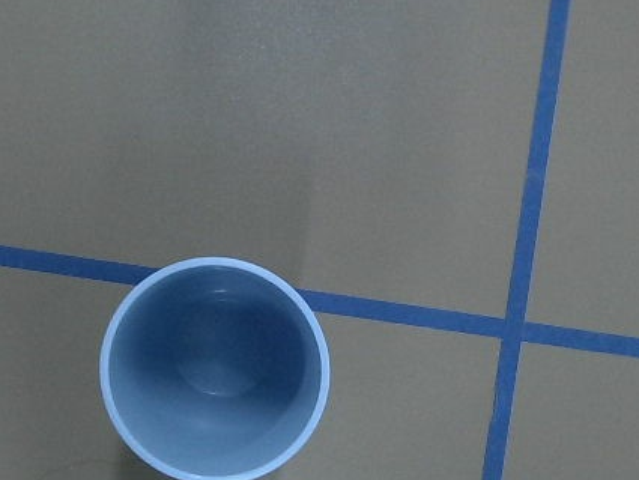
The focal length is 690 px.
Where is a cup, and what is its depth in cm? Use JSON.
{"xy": [214, 357], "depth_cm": 34.4}
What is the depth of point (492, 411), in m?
0.35
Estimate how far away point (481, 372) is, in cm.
35.0
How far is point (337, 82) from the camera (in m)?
0.35
